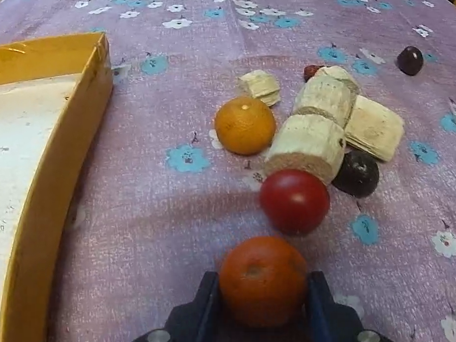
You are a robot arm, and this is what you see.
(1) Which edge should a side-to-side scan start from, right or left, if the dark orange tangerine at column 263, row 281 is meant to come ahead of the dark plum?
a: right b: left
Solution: b
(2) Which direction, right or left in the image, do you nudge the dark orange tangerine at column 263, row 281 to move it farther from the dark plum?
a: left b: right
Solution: a
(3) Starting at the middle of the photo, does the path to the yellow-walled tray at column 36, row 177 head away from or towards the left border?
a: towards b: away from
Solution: a
